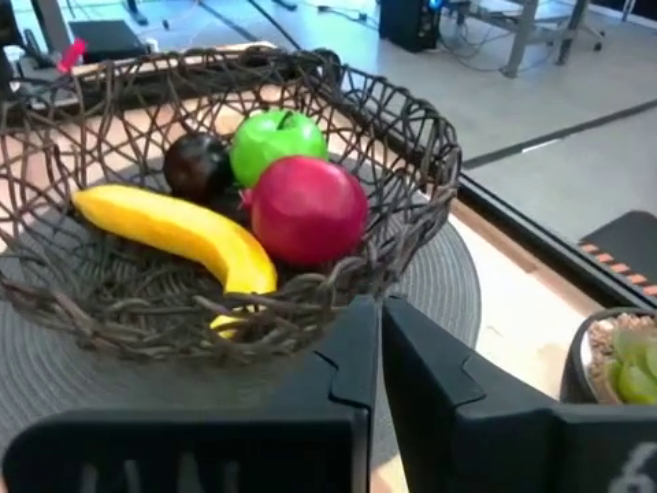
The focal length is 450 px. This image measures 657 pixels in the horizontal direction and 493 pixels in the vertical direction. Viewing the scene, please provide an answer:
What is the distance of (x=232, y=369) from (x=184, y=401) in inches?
1.29

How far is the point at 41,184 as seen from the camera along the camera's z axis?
43.3cm

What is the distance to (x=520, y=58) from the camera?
281.0 cm

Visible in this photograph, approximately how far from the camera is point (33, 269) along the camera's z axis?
0.341 m

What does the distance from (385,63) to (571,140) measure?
1351 mm

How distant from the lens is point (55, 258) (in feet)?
1.135

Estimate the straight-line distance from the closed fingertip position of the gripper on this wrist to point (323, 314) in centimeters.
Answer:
8.3

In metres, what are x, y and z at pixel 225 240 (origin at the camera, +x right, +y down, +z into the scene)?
(-0.069, -0.004, 0.303)

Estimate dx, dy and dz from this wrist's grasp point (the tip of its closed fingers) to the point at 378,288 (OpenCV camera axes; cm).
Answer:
(0.8, 0.2, 9.9)

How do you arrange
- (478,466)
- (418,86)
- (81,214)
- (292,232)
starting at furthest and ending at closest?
(418,86) > (81,214) > (292,232) > (478,466)

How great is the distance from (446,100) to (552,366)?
2.510m

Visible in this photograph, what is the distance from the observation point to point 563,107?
98.92 inches

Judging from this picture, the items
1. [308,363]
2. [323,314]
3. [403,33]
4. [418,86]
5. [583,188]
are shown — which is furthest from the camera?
[403,33]

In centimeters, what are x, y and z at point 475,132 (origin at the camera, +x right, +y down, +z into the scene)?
(76.2, -59.1, 226.0)

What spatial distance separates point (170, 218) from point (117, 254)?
6.3 cm

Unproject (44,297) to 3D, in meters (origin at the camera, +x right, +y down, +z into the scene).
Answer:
(-0.115, 0.021, 0.183)

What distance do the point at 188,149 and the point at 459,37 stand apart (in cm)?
356.6

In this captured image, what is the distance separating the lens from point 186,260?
1.138ft

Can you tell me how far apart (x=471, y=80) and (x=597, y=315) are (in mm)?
2903

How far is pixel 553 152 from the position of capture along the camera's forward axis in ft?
7.042

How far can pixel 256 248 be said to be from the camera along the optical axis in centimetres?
30.1

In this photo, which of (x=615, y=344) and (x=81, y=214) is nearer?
(x=615, y=344)

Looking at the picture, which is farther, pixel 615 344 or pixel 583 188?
pixel 583 188

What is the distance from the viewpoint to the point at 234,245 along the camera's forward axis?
29.9cm

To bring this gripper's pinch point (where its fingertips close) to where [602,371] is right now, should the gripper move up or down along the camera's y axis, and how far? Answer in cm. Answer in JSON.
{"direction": "down", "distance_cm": 4.6}

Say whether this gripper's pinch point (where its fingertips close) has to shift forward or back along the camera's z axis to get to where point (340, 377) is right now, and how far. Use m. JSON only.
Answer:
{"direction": "back", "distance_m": 0.043}
